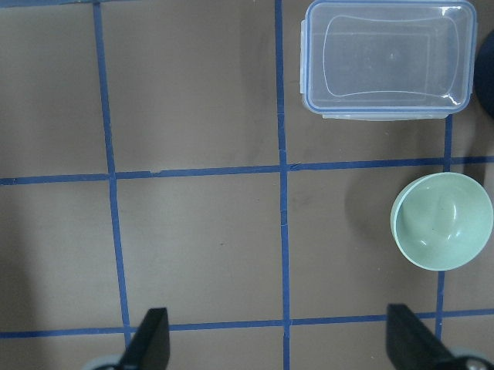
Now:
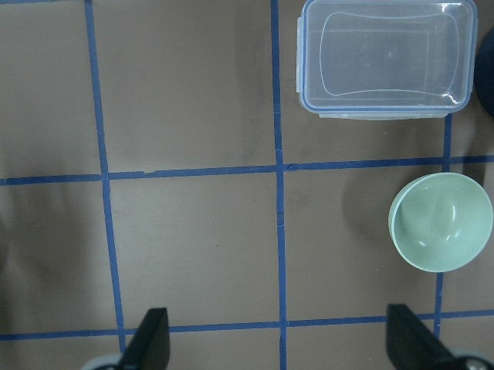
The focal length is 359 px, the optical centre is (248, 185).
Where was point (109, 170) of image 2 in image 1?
[116, 170]
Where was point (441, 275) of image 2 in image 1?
[443, 274]
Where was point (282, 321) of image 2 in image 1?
[285, 320]
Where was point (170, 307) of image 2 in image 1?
[175, 305]
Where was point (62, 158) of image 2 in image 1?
[70, 158]
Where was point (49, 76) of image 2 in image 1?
[58, 78]
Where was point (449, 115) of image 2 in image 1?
[450, 116]
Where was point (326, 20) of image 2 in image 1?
[329, 23]
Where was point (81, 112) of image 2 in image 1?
[89, 113]
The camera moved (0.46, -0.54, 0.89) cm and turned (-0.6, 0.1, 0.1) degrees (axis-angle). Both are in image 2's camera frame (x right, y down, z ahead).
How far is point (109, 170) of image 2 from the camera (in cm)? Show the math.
Same point in image 1: (116, 170)
Lens distortion: small
Without the rotation = (116, 170) rotated by (0.6, -0.1, -0.1) degrees = (115, 166)
Disparity in x = 115 − 109 = 6 px, too small to triangulate
Estimated depth ≈ 49.9 cm
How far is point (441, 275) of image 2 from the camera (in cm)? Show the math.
Same point in image 1: (443, 274)
Lens distortion: small
Without the rotation = (443, 274) rotated by (0.6, -0.1, -0.1) degrees = (442, 270)
Disparity in y = 270 − 275 = -5 px, too small to triangulate
Estimated depth ≈ 53.5 cm
